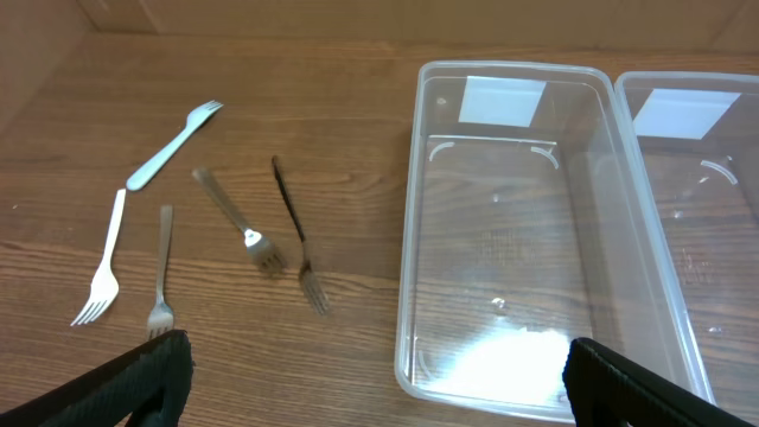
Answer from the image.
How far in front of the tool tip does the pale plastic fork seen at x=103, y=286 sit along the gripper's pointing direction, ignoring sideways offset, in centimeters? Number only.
23.7
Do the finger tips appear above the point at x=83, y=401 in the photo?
yes
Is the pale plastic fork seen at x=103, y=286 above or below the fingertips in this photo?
above
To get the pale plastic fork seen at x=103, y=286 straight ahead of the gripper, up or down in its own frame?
down
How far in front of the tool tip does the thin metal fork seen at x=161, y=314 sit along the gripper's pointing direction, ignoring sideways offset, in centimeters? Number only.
21.2
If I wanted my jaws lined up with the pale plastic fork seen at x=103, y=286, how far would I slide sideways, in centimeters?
27.4 to the left
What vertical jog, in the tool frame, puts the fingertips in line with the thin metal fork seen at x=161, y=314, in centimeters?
17.2 down
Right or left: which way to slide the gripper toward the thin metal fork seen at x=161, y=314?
left
